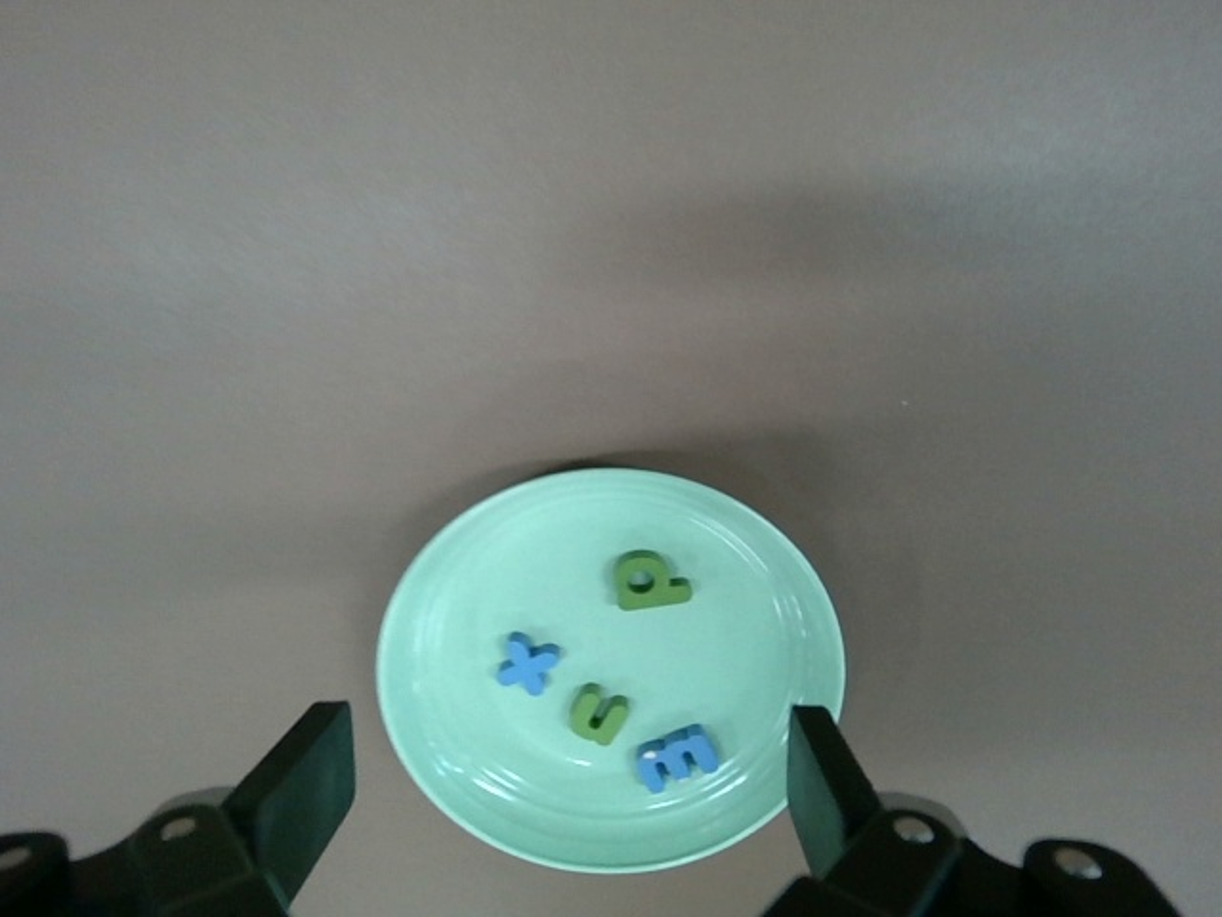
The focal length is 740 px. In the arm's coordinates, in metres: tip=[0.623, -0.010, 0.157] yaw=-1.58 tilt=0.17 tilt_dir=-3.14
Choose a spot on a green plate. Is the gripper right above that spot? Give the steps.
Green plate: pixel (722, 660)
Going straight down, the gripper lands at: (591, 517)
Error right in the picture ≈ 0.059 m
Error up in the picture ≈ -0.071 m
Picture right, in the arm's axes = (cos(yaw), sin(yaw)) = (cos(-1.58), sin(-1.58)) = (-0.009, -1.000)
Picture up, in the arm's axes = (-sin(yaw), cos(yaw)) = (1.000, -0.009)
Move = error right · picture right + error up · picture up = 0.059 · (-0.009, -1.000) + (-0.071) · (1.000, -0.009) = (-0.072, -0.058) m
Goal = tip + move = (0.623, -0.010) + (-0.072, -0.058) = (0.551, -0.068) m
Length of the move = √((-0.072)² + (-0.058)²) = 0.092 m
Lined up (within 0.02 m)? 0.092 ≥ 0.02, so no
